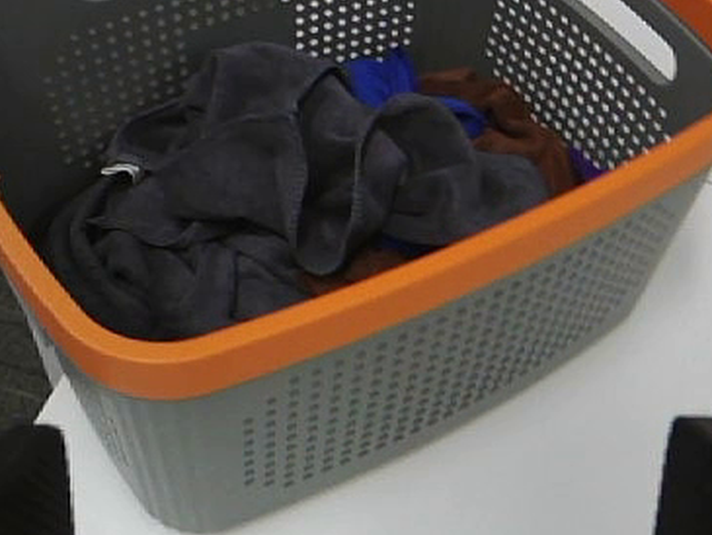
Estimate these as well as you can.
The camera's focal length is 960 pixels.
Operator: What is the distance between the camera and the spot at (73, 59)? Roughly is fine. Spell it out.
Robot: Fifty-three centimetres.
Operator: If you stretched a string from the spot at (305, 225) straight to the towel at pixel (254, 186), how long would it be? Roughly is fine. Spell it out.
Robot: Four centimetres.
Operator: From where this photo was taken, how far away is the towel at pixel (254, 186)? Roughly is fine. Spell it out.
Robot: Fifty-two centimetres.
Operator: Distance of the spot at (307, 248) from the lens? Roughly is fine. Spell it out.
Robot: Fifty-two centimetres.
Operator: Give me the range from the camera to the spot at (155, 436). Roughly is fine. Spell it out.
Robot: Forty centimetres.
